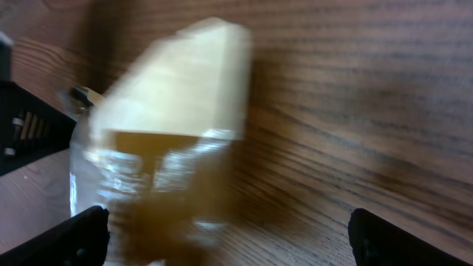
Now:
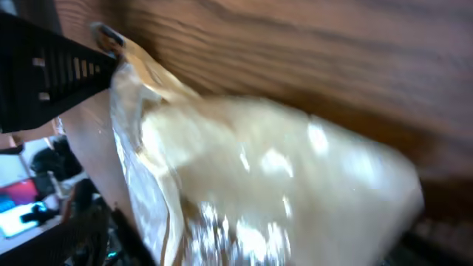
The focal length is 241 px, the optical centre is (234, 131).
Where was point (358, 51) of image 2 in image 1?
[287, 144]
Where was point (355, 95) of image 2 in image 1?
[284, 169]
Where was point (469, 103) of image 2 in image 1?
[336, 179]
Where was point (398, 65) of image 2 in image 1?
[306, 155]
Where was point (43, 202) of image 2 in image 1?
out of view
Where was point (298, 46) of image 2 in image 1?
[253, 135]
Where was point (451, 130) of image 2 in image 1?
[330, 192]
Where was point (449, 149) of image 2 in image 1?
[330, 203]
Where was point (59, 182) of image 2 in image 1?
out of view
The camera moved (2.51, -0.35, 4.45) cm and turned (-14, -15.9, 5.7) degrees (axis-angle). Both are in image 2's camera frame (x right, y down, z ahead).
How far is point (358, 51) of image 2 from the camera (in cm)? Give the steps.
In image 1: (287, 144)
Lens distortion: small
Without the rotation = (287, 144) rotated by (14, 15.9, -5.7) degrees = (364, 73)
Disparity in y = 73 - 51 = 22 px
Pixels from centre = 73 - 131 = -58 px
Depth = (focal length * move down - pixels from centre * move ahead) / disparity = (241 * (-0.35) - (-58) * 4.45) / 22 = (-84.35 - (-258.1)) / 22 = 173.75 / 22 = 7.9 cm
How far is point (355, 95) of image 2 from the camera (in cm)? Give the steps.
In image 1: (284, 169)
Lens distortion: small
Without the rotation = (284, 169) rotated by (14, 15.9, -5.7) degrees = (361, 101)
Disparity in x = 361 - 355 = 6 px, too small to triangulate
Depth ≈ 8.1 cm
